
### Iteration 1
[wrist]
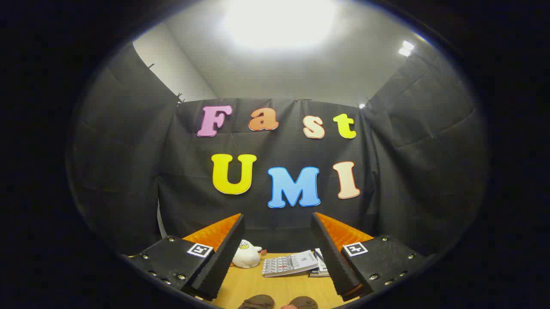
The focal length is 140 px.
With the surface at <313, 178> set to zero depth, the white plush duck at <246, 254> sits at -453 millimetres.

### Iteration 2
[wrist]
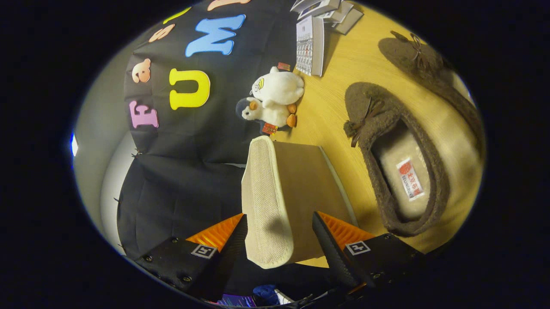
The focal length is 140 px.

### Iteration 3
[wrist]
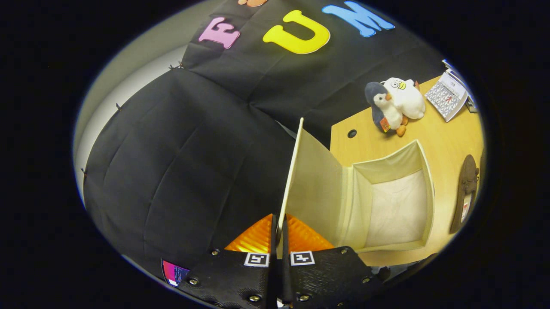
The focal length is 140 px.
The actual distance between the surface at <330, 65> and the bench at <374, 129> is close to 433 millimetres.
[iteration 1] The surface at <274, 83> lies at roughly 2196 millimetres from the camera.

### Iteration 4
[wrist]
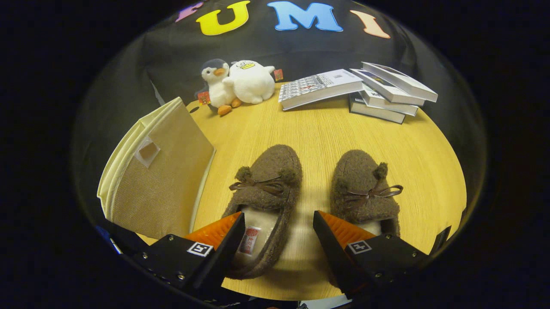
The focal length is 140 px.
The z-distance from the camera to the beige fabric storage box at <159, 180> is 151 millimetres.
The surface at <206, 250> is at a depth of 61 millimetres.

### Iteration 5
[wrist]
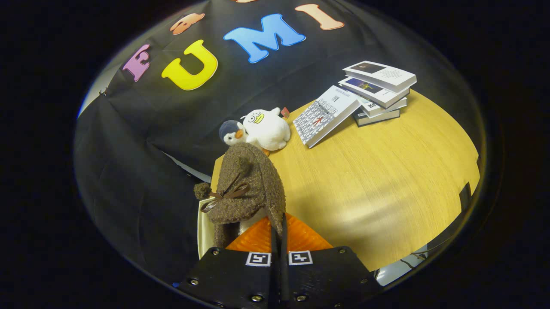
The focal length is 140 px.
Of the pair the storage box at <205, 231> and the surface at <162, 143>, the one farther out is the surface at <162, 143>.
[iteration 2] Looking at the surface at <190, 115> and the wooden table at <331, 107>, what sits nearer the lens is the wooden table at <331, 107>.
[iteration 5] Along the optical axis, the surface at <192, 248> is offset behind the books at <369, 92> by 261 millimetres.
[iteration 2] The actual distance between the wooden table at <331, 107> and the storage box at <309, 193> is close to 245 millimetres.
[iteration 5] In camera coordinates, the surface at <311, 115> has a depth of 504 millimetres.
